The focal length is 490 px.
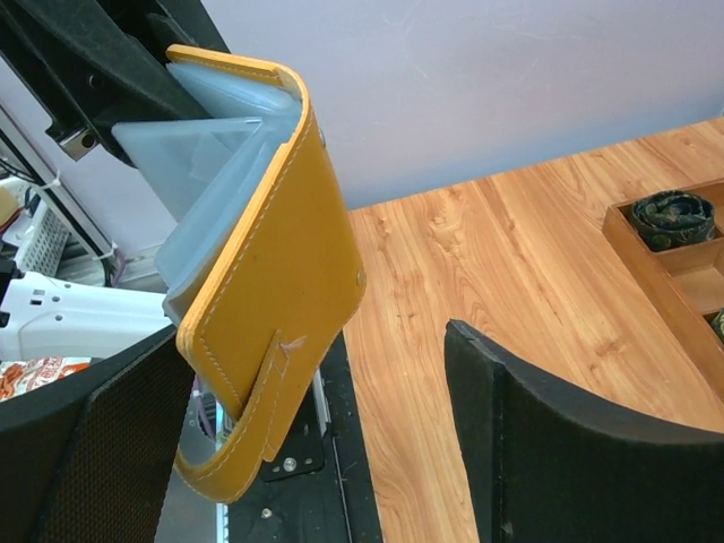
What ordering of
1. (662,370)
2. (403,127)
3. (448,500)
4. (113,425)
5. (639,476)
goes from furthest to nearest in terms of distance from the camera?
1. (403,127)
2. (662,370)
3. (448,500)
4. (113,425)
5. (639,476)

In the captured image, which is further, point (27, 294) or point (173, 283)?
point (27, 294)

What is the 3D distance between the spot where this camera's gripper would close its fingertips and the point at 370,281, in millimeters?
502

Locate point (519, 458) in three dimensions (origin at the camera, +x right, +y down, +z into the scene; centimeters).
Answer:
(2.9, 3.4, 9.0)

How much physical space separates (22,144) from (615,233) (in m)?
0.740

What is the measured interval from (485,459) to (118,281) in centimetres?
73.6

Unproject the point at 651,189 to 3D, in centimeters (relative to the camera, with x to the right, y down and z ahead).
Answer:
(39.5, -11.2, 67.9)

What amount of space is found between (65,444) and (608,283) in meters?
0.621

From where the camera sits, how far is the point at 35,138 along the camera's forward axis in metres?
0.589

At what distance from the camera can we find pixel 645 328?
54.9 cm

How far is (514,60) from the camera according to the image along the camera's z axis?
65.4 centimetres

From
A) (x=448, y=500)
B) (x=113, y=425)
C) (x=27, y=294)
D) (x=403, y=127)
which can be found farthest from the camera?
(x=403, y=127)

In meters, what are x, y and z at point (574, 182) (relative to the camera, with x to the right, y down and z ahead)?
(0.305, -0.128, 0.712)

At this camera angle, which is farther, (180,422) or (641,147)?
(641,147)

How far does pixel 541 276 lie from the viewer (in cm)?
61.6

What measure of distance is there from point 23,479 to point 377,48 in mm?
626

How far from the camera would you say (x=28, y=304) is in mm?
377

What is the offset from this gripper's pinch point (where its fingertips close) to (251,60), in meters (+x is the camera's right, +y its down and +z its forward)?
(-0.023, -0.086, 0.005)

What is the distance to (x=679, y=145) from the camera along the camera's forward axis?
0.726m

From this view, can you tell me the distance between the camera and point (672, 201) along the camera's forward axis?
0.563 metres

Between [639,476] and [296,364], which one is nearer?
[639,476]

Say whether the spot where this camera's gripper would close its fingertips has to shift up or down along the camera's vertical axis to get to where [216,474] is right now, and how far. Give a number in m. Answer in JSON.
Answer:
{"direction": "down", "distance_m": 0.033}

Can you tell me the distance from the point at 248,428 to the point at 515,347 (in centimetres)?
48.6

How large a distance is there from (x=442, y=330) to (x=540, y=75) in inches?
15.12

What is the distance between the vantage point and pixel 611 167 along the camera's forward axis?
71.9 centimetres

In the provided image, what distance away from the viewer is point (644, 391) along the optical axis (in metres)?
0.505

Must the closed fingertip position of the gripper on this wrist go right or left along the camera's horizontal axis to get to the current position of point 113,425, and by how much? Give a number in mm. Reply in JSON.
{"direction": "left", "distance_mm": 36}
